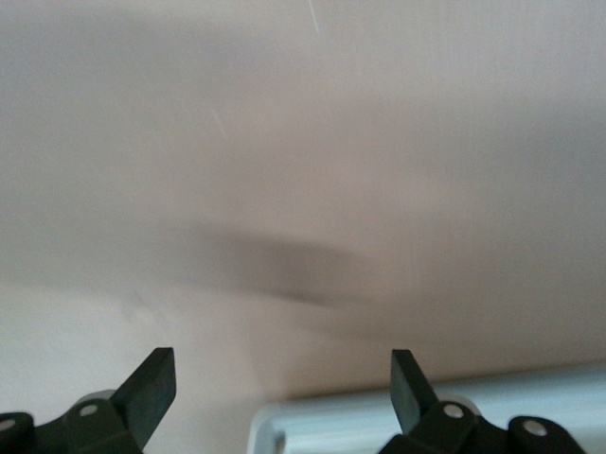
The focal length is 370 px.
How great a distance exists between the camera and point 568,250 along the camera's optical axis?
18.2 cm

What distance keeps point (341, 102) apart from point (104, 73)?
0.10 metres

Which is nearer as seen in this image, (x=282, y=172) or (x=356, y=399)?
(x=282, y=172)

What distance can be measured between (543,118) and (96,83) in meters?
0.19

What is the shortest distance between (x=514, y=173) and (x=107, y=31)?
0.601 feet

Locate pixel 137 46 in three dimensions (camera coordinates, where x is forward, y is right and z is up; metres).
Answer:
(0.148, -0.068, 0.075)

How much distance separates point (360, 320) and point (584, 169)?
131 millimetres

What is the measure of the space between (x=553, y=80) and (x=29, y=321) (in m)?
0.30

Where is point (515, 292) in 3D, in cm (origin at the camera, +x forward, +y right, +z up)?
(19.6, 11.3, -3.3)

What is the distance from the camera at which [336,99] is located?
0.505 feet

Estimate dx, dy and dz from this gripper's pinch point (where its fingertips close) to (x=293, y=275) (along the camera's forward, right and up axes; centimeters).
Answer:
(3.4, 0.3, 3.8)

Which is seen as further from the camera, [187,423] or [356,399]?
[187,423]

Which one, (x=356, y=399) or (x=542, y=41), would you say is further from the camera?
(x=356, y=399)

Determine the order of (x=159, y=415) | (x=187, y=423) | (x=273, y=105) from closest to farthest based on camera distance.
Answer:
1. (x=159, y=415)
2. (x=273, y=105)
3. (x=187, y=423)

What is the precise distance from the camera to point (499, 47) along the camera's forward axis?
14.2 centimetres

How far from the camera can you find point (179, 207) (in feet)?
0.60

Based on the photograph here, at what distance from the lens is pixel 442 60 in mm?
145

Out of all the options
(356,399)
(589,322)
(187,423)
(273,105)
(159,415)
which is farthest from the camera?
(187,423)

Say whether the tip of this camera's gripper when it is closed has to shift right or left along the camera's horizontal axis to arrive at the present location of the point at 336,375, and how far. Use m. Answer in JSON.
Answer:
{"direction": "right", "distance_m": 0.030}

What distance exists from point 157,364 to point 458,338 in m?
0.17

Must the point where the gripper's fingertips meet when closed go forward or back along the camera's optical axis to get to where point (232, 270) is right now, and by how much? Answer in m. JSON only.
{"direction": "forward", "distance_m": 0.034}

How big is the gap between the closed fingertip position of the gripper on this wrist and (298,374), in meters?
0.08

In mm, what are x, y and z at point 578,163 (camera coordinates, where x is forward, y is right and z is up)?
(161, 121, 30)

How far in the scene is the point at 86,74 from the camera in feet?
0.50

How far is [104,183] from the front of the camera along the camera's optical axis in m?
0.18

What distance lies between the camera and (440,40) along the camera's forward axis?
141mm

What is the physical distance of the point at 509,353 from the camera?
8.56 inches
